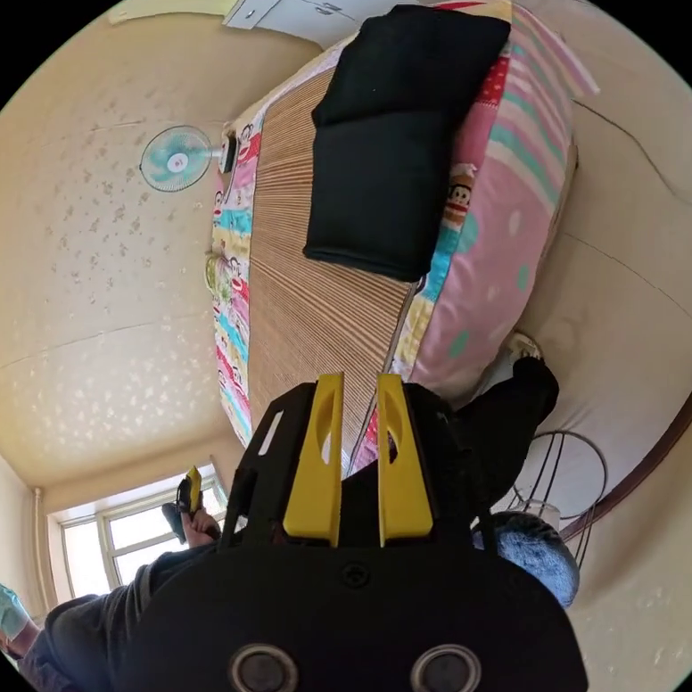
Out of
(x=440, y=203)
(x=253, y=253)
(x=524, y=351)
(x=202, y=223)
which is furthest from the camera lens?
(x=202, y=223)

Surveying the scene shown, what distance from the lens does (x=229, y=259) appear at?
1.24 metres

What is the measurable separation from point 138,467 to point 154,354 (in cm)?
124.3

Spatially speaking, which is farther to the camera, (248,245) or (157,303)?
(157,303)

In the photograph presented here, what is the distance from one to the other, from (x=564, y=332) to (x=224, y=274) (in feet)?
5.03

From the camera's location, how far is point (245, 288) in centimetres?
109.6

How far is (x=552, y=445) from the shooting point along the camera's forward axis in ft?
2.07

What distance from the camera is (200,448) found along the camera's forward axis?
2160mm

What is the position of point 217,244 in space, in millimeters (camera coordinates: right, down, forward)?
(-814, -661, 1441)

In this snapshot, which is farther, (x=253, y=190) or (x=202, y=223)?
(x=202, y=223)

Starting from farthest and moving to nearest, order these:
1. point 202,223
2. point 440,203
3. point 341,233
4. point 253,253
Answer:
point 202,223
point 253,253
point 341,233
point 440,203

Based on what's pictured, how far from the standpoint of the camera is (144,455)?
180.2 centimetres

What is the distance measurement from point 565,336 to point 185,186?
6.437 ft

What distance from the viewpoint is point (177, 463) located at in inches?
77.98

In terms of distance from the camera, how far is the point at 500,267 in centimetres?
35.5

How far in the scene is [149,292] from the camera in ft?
4.50

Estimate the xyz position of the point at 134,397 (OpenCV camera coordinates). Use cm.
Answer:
(-168.9, 33.5, 156.5)

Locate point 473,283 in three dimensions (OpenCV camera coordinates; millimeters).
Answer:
(187, -99, 344)

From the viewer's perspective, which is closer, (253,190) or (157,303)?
(253,190)

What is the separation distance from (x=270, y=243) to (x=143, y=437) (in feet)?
7.05

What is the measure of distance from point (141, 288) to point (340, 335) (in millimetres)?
1568

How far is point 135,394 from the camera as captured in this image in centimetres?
157.2

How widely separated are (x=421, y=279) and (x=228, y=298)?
1.27 metres
